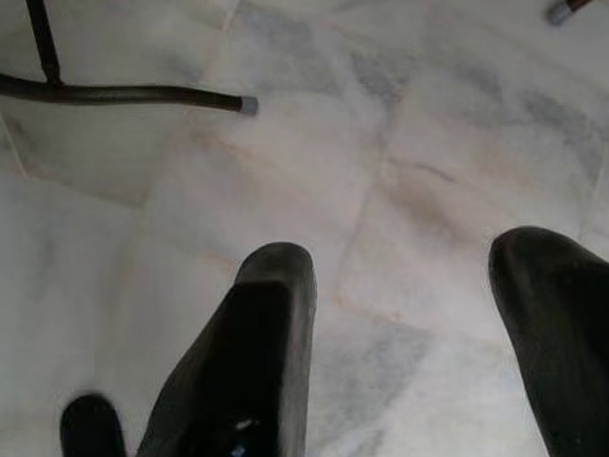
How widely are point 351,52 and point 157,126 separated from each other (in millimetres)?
283

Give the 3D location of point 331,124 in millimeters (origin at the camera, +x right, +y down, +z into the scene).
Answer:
(40, -141, 707)

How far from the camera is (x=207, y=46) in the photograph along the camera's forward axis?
0.741m

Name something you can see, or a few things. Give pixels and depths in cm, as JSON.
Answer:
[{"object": "pale marble floor", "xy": [442, 171], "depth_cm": 68.8}]

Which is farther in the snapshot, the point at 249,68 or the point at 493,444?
the point at 249,68

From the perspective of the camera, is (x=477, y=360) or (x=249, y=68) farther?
(x=249, y=68)

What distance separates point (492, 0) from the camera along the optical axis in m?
0.734

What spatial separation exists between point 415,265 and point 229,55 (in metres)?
0.386

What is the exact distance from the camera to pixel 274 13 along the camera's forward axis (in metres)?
0.744

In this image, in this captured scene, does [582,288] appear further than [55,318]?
No

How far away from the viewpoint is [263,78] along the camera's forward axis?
0.725 meters

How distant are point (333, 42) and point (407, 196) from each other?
0.242 meters

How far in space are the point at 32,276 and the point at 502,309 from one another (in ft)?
2.333

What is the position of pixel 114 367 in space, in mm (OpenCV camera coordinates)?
(-235, 174, 662)

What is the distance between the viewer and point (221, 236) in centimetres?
68.7

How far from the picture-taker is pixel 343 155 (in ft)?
2.291

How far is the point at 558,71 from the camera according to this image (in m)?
0.707

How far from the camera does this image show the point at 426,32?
72.6cm
